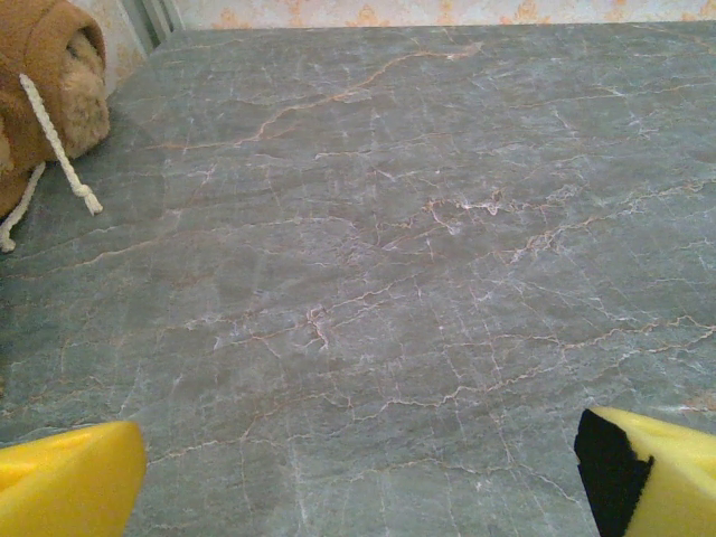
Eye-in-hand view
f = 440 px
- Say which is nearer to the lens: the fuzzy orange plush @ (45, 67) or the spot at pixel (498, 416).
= spot at pixel (498, 416)
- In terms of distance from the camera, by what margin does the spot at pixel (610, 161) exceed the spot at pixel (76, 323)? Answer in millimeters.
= 32
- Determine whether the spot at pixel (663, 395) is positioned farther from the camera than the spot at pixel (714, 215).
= Nope.
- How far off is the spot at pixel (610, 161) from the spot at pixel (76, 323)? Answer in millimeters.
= 288
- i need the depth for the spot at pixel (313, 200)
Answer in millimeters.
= 245
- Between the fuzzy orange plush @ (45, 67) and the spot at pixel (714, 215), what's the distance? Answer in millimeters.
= 357
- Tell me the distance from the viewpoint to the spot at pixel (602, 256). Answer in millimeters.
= 200
